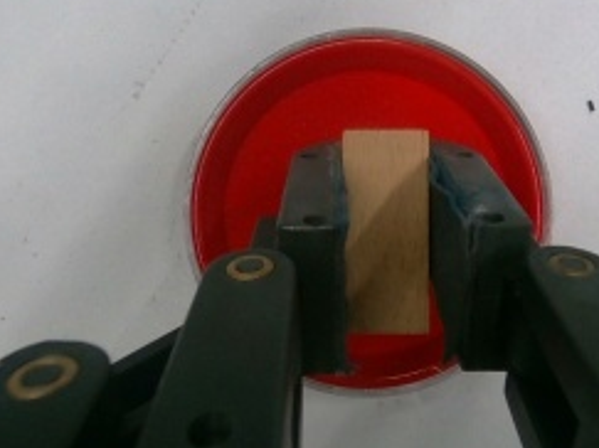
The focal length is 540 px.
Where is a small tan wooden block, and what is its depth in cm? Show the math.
Position in the image: (385, 153)
Edge pixels: (385, 131), (385, 333)
Apparent size = 333 − 131 = 202 px
Actual size ≈ 3.8 cm
Depth = focal length × actual size / apparent size = 540 × 3.8 / 202 = 10.2 cm
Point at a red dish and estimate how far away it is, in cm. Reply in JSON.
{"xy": [368, 80], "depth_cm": 11.8}
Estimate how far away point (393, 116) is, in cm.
11.7
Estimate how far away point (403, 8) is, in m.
0.129
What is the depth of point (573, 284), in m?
0.072
